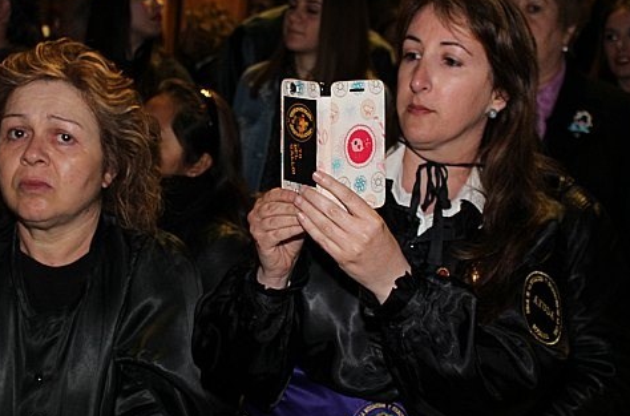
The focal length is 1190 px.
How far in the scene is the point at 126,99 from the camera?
10.9ft

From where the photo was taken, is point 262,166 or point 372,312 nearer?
point 372,312

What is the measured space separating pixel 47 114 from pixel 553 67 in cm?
234

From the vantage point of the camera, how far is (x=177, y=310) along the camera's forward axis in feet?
10.3

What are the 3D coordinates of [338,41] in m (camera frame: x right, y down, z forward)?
(0.10, -0.74, 5.27)

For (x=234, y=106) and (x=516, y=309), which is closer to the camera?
(x=516, y=309)

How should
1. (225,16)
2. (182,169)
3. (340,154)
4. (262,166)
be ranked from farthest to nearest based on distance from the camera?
1. (225,16)
2. (262,166)
3. (182,169)
4. (340,154)

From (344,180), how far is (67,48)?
113 cm

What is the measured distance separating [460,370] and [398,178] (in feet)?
2.06

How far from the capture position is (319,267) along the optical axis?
2924 mm

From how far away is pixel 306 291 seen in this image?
2892 millimetres

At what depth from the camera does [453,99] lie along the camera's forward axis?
2944 mm

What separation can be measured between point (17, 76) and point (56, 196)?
363 mm

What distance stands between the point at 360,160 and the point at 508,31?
666mm

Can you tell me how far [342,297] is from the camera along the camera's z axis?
2.88m

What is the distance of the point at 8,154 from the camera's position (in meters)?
3.12

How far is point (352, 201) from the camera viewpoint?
2.53 m

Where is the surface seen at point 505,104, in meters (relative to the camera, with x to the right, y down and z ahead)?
(0.49, -0.27, 3.09)

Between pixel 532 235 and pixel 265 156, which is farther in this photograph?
pixel 265 156

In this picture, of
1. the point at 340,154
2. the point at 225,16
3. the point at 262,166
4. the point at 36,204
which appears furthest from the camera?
the point at 225,16

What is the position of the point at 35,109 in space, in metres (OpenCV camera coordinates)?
(-0.74, -0.26, 3.14)

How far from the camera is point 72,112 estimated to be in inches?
125

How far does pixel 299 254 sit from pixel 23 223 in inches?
31.6
